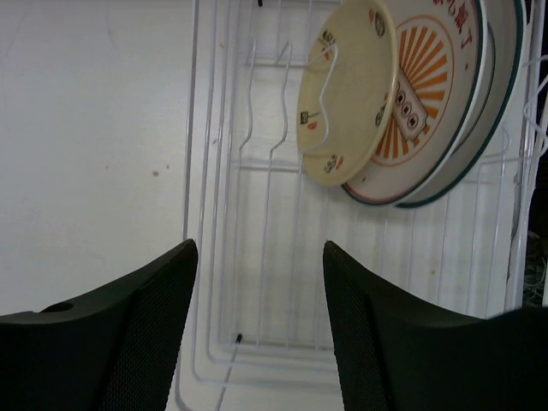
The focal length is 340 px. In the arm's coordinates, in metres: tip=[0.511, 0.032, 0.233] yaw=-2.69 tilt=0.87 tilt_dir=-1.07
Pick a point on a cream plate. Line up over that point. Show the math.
Cream plate: pixel (507, 16)
Where the gripper would land: (279, 222)
Offset right in the image ≈ 0.131 m
Offset up in the image ≈ 0.124 m
Image right, in the arm's axes = (cos(yaw), sin(yaw)) = (cos(-2.69), sin(-2.69)) = (-0.900, -0.436)
Image up, in the arm's axes = (-sin(yaw), cos(yaw)) = (0.436, -0.900)
Move = offset right × image right + offset up × image up = 0.131 × (-0.900, -0.436) + 0.124 × (0.436, -0.900) = (-0.064, -0.169) m
Goal = tip + move = (0.511, 0.032) + (-0.064, -0.169) = (0.447, -0.137) m
Length of the move = √((-0.064)² + (-0.169)²) = 0.181 m
Already lined up (within 0.02 m)? 0.181 ≥ 0.02, so no
